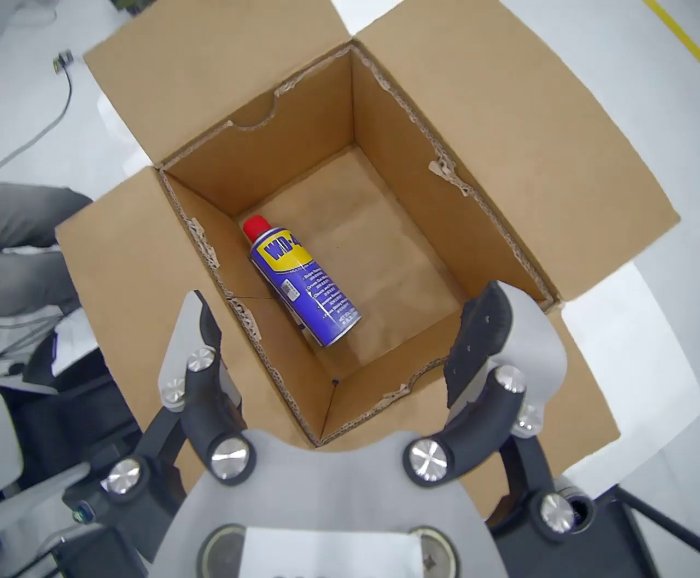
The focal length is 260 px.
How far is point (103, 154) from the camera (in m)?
1.11
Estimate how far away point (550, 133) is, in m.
0.20
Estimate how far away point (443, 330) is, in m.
0.30
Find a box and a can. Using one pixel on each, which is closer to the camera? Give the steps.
Box: at (433, 155), depth ≈ 23.2 cm
Can: at (307, 289), depth ≈ 31.0 cm
Depths: 23.2 < 31.0
Closer to the camera: box
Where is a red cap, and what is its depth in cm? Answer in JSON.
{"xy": [256, 225], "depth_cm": 34.2}
